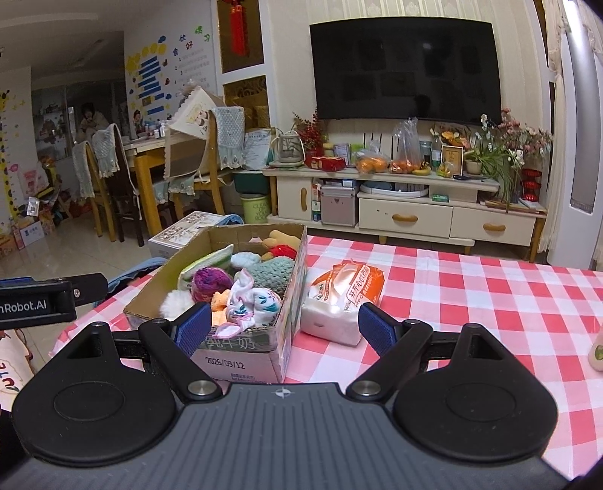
Input: Which side edge, left or right, could the purple yarn ball reach with the shorter sideways trip?
Output: left
Input: If something were placed exactly halfway between the purple yarn ball and the orange-white plastic pack, would it appear to the left of the purple yarn ball?
Output: no
